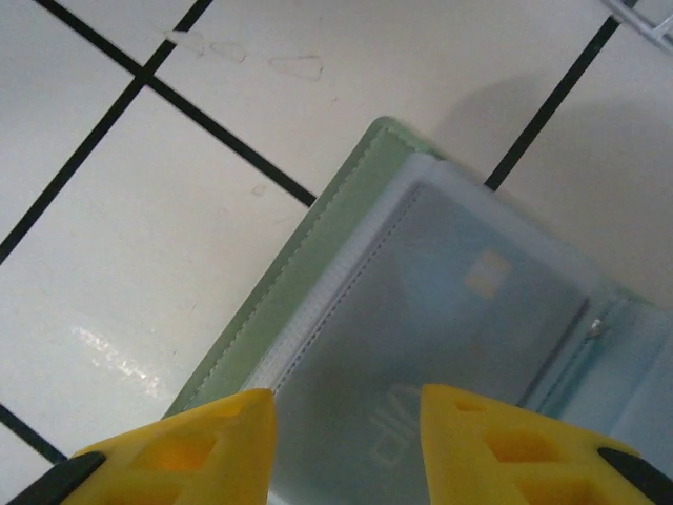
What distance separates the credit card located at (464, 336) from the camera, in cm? approx. 10.1 cm
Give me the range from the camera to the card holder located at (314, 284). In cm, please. approx. 10.7 cm
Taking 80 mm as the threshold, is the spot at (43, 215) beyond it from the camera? yes
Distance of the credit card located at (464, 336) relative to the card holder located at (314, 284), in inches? approx. 1.5 in
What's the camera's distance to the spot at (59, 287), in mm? approx. 116 mm
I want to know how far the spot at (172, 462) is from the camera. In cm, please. approx. 7.3 cm
